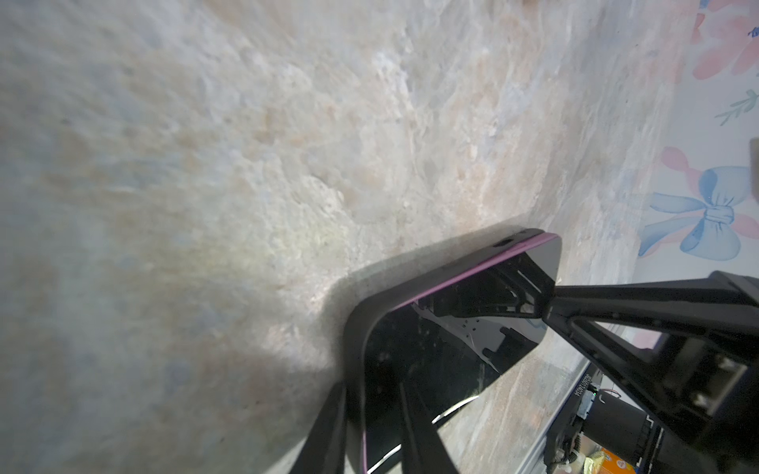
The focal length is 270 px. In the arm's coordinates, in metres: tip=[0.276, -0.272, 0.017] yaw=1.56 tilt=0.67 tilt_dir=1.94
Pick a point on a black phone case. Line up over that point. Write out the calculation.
Black phone case: pixel (354, 328)
Where the gripper would land: (370, 396)
Gap right in the picture ≈ -0.005 m
Gap up in the picture ≈ 0.026 m
Picture right, in the arm's axes = (cos(yaw), sin(yaw)) = (cos(1.56), sin(1.56)) = (0.011, 1.000)
Picture up, in the arm's axes = (-sin(yaw), cos(yaw)) = (-1.000, 0.011)
Move = gap right × picture right + gap up × picture up = -0.005 × (0.011, 1.000) + 0.026 × (-1.000, 0.011) = (-0.026, -0.005) m
New position = tip + move = (0.276, -0.272) + (-0.026, -0.005) = (0.250, -0.277) m
Length of the move = √((-0.026)² + (-0.005)²) = 0.026 m
Lined up before moving (within 0.02 m)? 0.026 ≥ 0.02, so no
